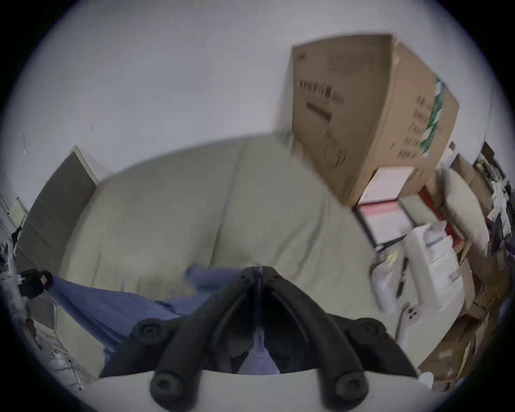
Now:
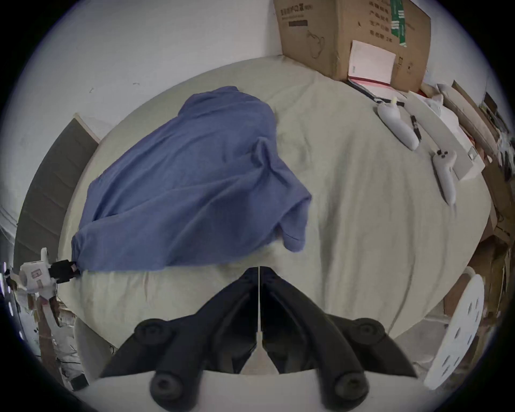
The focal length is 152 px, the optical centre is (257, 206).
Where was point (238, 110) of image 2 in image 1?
hidden
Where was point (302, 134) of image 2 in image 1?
hidden
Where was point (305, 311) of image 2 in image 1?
on the gripper
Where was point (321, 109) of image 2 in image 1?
[318, 288]
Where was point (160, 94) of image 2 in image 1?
[162, 160]
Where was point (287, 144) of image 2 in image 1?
hidden
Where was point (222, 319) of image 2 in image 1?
on the gripper
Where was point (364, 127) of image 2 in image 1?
[350, 308]
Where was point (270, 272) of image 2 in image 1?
on the gripper
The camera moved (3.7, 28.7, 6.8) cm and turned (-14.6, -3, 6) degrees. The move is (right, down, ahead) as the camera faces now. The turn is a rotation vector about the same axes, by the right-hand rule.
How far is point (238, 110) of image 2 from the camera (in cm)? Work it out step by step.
Match in image 1: hidden, so can't triangulate
Depth ≈ 26.6 cm
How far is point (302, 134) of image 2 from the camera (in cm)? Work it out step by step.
Match in image 1: hidden, so can't triangulate
Depth ≈ 22.4 cm
